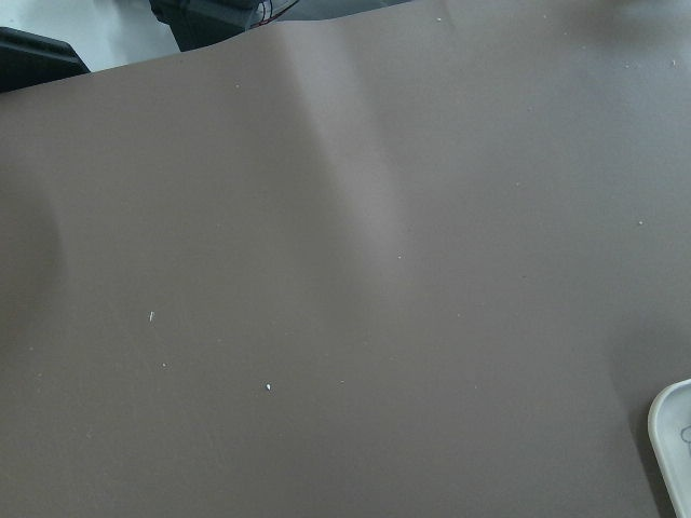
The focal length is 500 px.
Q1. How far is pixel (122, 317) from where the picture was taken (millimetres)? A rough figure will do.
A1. 368

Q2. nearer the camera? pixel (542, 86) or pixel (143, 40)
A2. pixel (542, 86)

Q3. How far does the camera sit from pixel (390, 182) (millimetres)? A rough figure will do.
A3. 402

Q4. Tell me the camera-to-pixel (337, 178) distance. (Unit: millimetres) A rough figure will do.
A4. 400

